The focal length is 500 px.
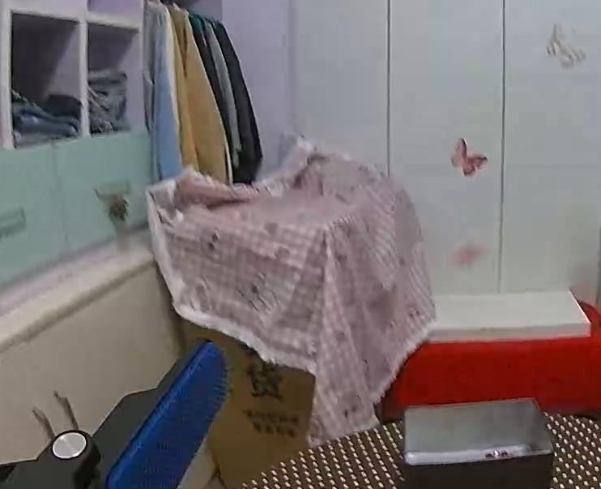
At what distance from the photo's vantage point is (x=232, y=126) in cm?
158.0

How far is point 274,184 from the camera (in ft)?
5.343

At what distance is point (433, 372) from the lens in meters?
1.500

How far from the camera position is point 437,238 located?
5.716 feet

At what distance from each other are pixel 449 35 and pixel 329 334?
1.115 m

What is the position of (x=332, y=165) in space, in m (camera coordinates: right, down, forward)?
(0.102, -0.255, 1.621)

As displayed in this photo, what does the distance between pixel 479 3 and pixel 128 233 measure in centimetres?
132.0

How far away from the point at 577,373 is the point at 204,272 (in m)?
1.148

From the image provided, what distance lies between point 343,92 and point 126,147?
818 mm

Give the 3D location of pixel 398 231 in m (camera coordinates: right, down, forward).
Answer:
(0.290, -0.038, 1.463)

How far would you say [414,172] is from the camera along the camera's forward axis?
5.591 feet

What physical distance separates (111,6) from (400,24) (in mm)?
963

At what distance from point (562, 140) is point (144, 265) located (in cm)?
137.0

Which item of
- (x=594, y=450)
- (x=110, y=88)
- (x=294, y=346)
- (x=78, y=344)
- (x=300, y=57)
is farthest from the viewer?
(x=300, y=57)

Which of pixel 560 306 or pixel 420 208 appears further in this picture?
pixel 420 208

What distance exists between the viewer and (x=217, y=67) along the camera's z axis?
1.500 meters

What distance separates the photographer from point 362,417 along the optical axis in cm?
108.1

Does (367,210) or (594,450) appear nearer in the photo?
(594,450)

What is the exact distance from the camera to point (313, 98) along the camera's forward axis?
173.6 cm

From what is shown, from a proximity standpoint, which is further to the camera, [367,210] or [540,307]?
[540,307]

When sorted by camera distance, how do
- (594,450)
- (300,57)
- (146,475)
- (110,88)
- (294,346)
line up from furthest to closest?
1. (300,57)
2. (110,88)
3. (294,346)
4. (594,450)
5. (146,475)

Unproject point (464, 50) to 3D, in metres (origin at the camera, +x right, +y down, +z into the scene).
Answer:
(0.536, -0.658, 1.540)

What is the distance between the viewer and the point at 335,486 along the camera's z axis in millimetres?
491
